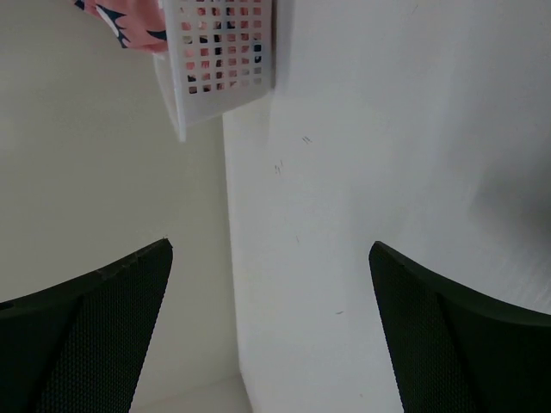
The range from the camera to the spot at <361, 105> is 0.217 m.
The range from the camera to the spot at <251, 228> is 0.552 m.
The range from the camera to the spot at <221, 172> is 0.722 m.
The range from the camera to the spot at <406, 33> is 0.169 m.
